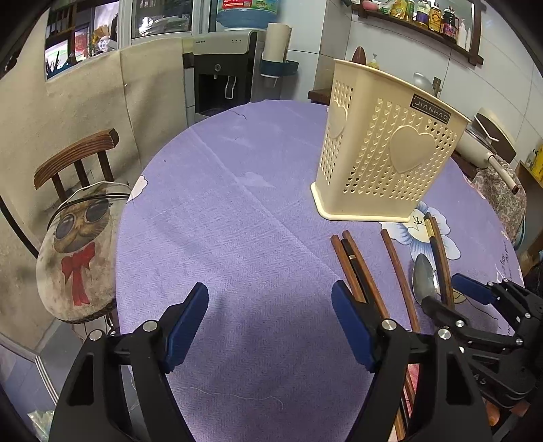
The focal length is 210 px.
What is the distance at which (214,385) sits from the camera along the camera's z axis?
0.344 feet

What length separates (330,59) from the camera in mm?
734

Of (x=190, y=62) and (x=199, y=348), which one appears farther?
(x=190, y=62)

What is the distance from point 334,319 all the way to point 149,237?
0.180 m

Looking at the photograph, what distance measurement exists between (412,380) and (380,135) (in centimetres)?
20.3

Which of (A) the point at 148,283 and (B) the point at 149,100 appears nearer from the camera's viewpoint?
(A) the point at 148,283

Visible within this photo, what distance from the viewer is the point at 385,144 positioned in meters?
0.147

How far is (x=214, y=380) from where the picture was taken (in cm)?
10.7

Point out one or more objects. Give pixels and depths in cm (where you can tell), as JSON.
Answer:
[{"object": "spoon", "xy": [424, 281], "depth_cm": 15.7}, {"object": "water dispenser", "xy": [221, 75]}, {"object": "purple tablecloth", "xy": [238, 204], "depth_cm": 21.6}, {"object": "chopsticks", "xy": [353, 262], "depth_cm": 17.5}, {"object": "cat-print cushion", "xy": [78, 238]}, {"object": "cream perforated utensil holder", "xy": [384, 150], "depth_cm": 15.0}]

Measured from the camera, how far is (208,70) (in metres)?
0.665

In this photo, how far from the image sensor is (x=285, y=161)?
280 mm

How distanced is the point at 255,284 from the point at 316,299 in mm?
50

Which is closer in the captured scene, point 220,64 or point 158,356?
point 158,356

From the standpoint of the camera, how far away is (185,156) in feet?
0.901

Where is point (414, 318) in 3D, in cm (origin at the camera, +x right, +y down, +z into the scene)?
(12.8, 8.0, 14.1)

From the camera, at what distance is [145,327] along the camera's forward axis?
6.4 centimetres

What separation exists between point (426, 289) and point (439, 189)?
260 mm

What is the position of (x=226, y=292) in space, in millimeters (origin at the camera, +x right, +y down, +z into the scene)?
(-34, 49, 152)
